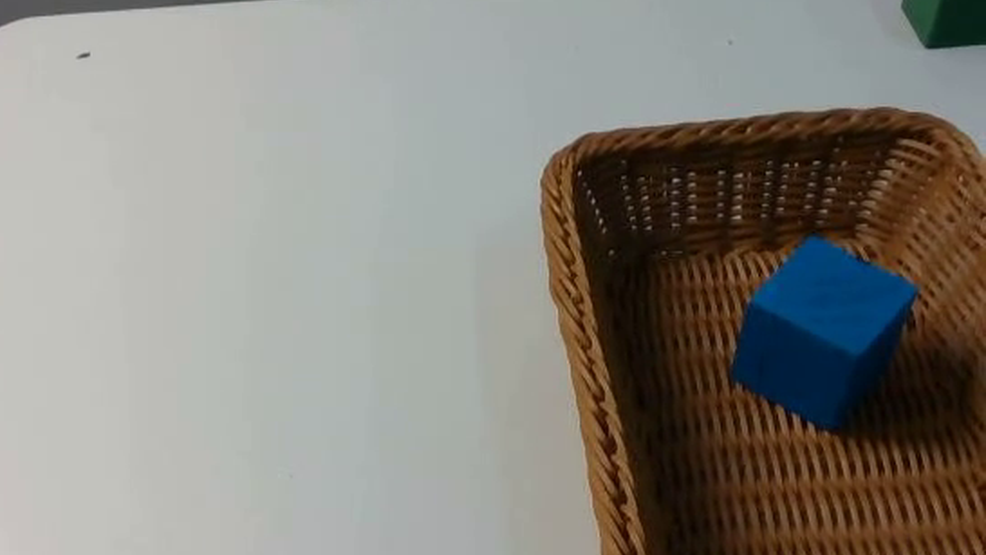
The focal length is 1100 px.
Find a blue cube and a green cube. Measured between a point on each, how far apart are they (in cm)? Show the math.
Blue cube: at (827, 317), depth ≈ 44.4 cm
Green cube: at (943, 2), depth ≈ 64.3 cm
Offset across the image ≈ 23.8 cm
Depth offset = 64.3 - 44.4 = 19.9 cm
Straight-line distance = √(offset across the image² + depth offset²) = √(23.8² + 19.9²) = 31.0 cm
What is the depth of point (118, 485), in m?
0.500
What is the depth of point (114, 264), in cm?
59.8
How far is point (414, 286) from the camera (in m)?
0.568
